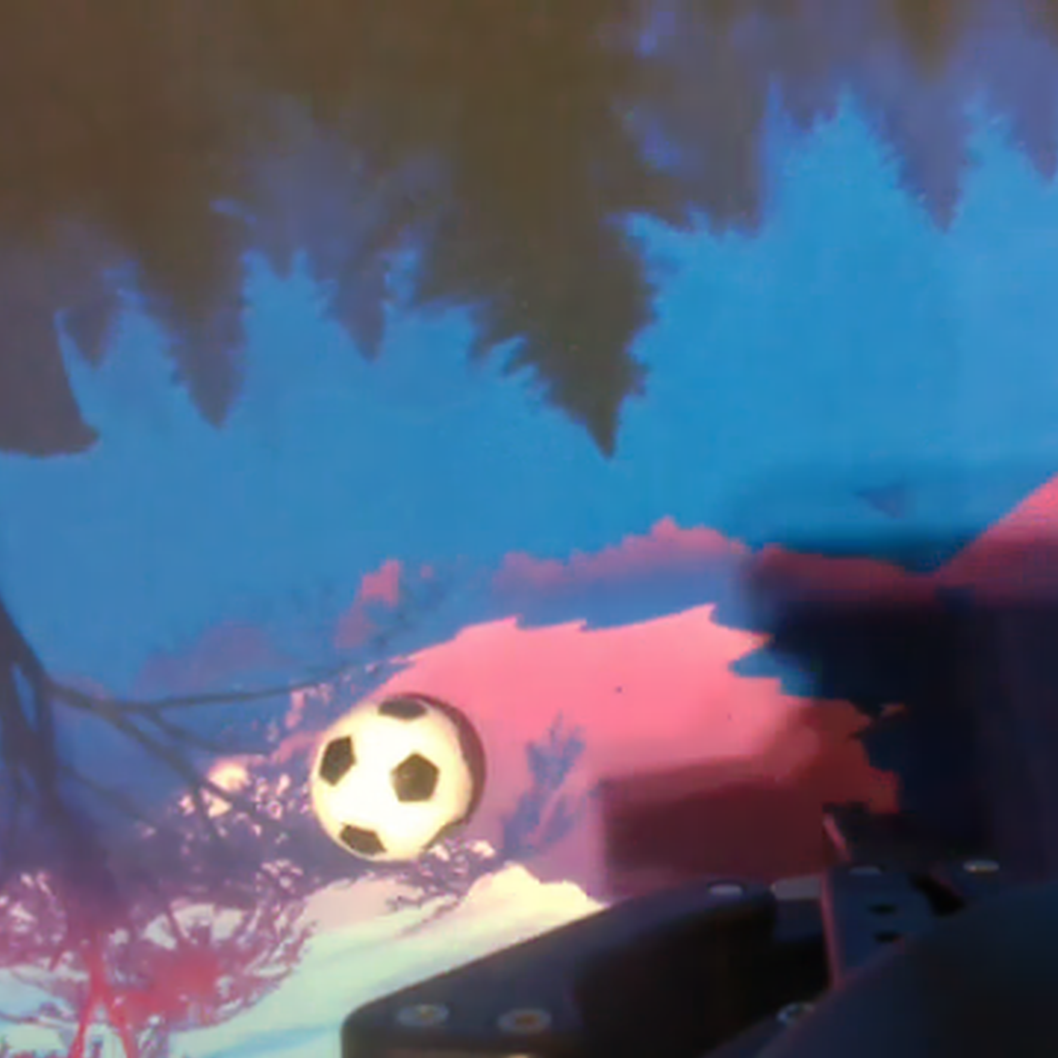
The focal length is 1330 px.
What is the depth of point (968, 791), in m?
0.264
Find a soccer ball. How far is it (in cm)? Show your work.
Location: (402, 752)
Endpoints: (314, 792), (485, 763)
Apparent size = √((485 - 314)² + (792 - 763)²) = 173 px
Real size ≈ 3.6 cm
Distance from the camera = focal length · real size / apparent size = 1330 · 3.6 / 173 = 27.7 cm
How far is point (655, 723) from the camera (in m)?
0.270
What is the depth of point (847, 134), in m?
0.252
